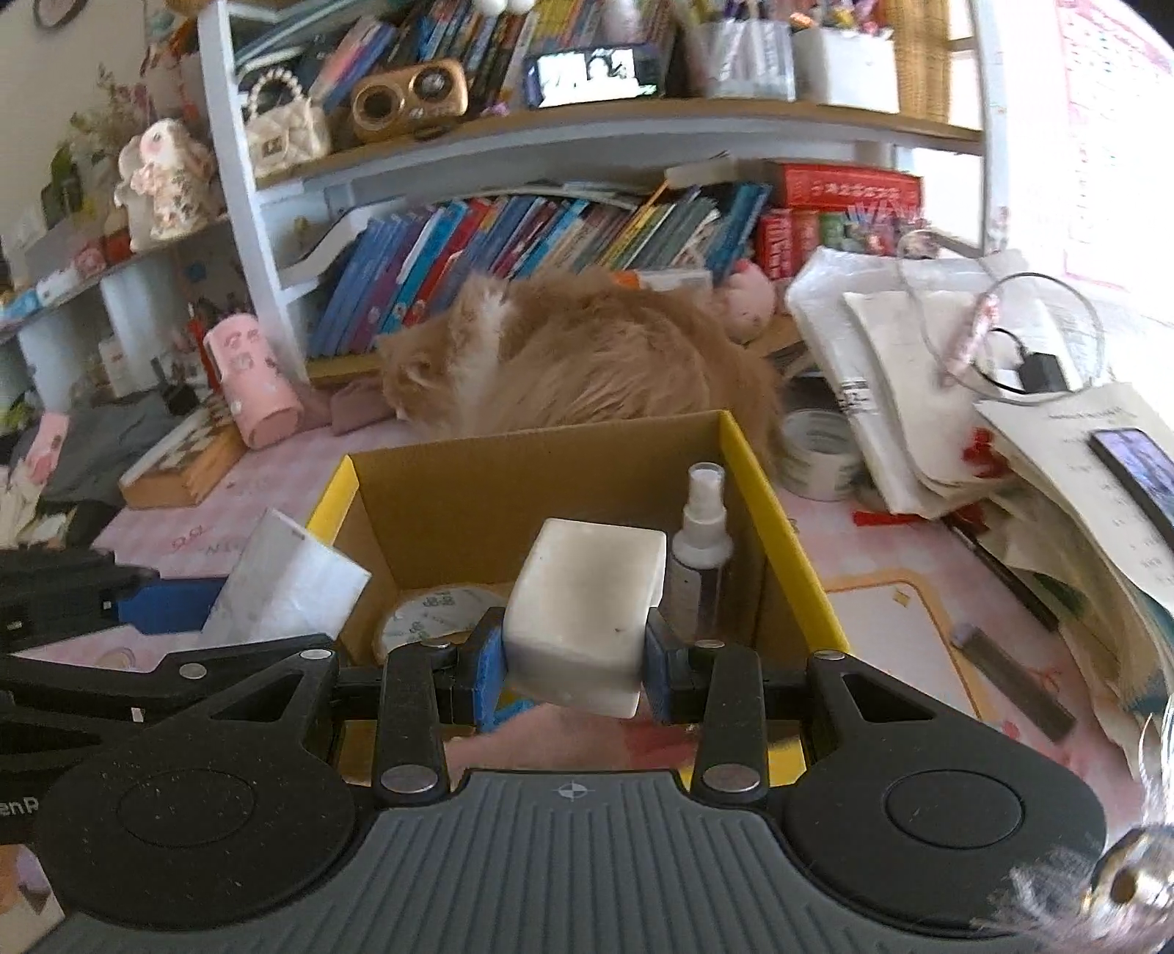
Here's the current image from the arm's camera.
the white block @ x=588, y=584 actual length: 50 mm
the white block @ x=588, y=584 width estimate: 34 mm
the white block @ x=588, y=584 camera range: 137 mm
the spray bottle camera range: 278 mm
